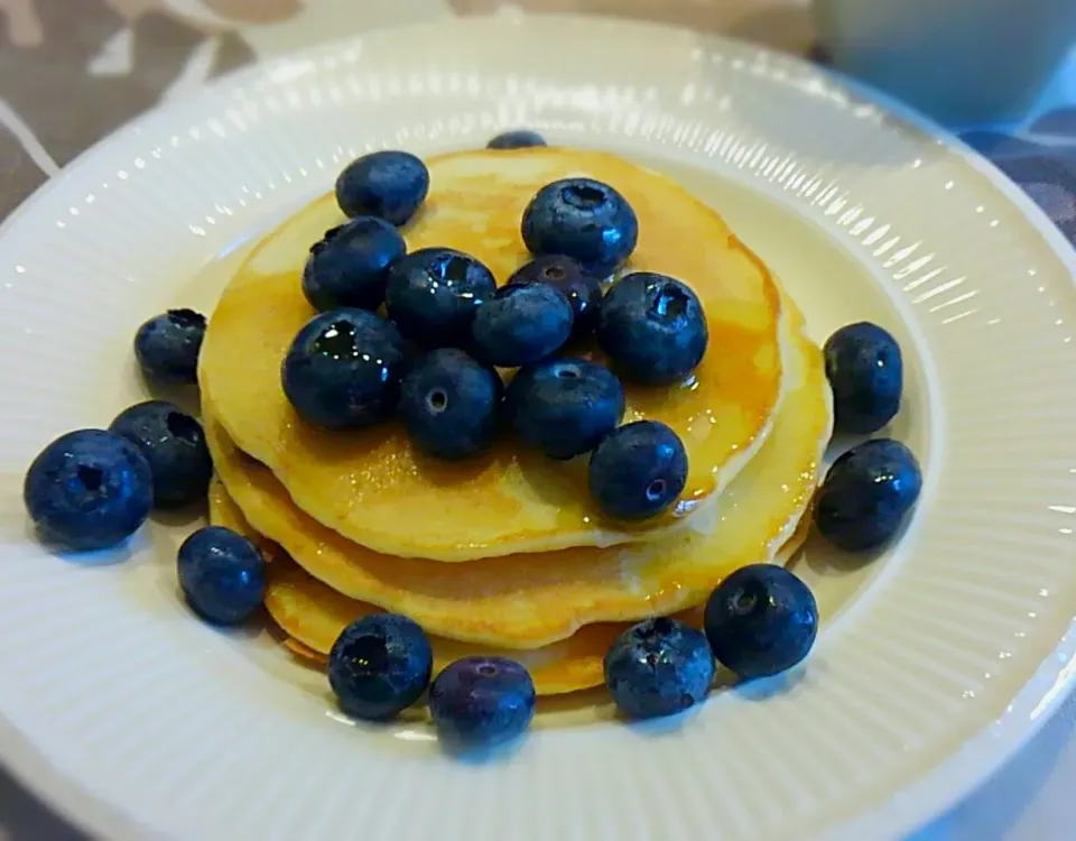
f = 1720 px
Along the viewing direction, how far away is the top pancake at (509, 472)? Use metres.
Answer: About 0.259 m.
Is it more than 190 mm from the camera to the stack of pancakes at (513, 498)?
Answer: Yes.
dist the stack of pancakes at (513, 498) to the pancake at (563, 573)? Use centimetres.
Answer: About 1.4 cm.
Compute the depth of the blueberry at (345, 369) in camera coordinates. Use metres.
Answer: About 0.253 m.
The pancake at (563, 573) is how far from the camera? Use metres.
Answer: About 0.259 m.
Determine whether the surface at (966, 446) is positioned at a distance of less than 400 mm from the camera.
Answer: Yes.
